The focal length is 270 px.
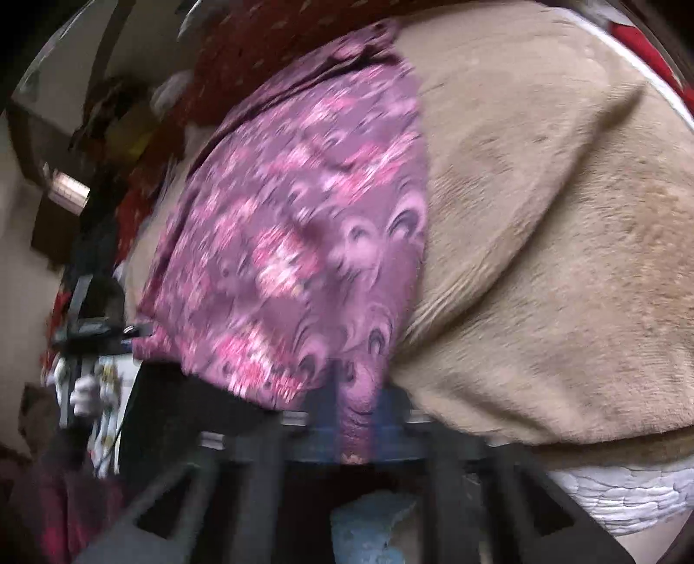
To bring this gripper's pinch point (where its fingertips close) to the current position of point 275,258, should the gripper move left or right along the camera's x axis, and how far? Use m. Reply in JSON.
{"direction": "left", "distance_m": 0.047}

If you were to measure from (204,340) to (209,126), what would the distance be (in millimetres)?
771

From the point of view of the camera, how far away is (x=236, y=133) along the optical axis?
0.31 metres

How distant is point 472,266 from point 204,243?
9.36 inches

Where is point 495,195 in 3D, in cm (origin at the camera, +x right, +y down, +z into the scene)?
(5.9, -4.1, 9.0)

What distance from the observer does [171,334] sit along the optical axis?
0.23 m

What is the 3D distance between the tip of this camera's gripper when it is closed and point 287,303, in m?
0.05

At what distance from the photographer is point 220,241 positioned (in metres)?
0.21

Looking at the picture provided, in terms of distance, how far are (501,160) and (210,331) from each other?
0.21 metres

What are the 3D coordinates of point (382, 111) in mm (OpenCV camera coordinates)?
(23, -131, 155)

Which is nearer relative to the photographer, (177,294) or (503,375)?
(503,375)

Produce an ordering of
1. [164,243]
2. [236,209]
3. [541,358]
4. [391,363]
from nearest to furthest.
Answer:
1. [541,358]
2. [391,363]
3. [236,209]
4. [164,243]

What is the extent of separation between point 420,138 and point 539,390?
0.441 feet

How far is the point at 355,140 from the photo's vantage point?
0.16m

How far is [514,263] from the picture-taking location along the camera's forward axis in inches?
3.24

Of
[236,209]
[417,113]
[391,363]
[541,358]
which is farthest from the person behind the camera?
[236,209]

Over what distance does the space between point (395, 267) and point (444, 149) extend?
0.07 m

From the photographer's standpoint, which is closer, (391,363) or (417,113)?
(391,363)

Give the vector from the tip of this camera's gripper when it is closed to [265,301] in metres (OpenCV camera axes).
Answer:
(-0.051, -0.033, 0.021)

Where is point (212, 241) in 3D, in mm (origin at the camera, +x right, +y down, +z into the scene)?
(-129, -51, 221)

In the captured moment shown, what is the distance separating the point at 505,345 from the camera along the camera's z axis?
0.08 meters

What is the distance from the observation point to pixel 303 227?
150 millimetres

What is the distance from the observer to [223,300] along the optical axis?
0.593 ft

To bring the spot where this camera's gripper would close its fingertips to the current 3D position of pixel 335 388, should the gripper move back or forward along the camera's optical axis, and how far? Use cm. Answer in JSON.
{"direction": "back", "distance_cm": 3.0}

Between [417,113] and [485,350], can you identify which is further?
[417,113]

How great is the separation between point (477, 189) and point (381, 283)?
5.8 centimetres

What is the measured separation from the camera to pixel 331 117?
188 millimetres
